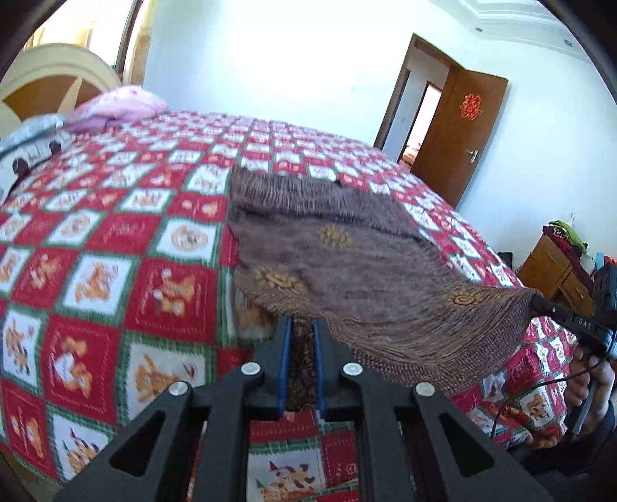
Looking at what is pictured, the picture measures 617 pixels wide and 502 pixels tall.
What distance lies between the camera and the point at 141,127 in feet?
2.249

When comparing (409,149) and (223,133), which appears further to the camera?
(409,149)

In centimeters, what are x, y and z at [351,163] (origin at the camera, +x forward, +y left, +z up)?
(79.8, -18.3, 36.5)

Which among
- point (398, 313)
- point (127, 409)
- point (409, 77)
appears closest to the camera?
point (127, 409)

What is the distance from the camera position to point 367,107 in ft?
6.664

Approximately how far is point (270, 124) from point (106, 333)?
1243mm

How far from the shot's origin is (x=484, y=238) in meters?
1.812

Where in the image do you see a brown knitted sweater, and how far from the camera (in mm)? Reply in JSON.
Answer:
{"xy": [347, 267], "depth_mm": 310}

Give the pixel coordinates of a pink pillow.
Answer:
[120,106]

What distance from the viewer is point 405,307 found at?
0.287 meters

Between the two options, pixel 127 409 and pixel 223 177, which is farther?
pixel 223 177

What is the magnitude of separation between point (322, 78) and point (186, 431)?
100.02 inches

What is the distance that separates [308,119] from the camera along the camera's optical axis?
2.044 meters

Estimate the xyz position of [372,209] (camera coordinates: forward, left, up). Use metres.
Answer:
(0.476, -0.149, 0.115)

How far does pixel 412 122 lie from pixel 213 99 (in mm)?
3623

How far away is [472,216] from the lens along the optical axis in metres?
1.963

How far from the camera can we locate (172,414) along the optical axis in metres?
0.050

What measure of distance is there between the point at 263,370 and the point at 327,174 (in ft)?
1.975

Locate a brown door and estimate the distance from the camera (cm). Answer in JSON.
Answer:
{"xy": [463, 131], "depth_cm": 185.1}

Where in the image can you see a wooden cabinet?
(555, 270)

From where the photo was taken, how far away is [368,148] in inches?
47.76
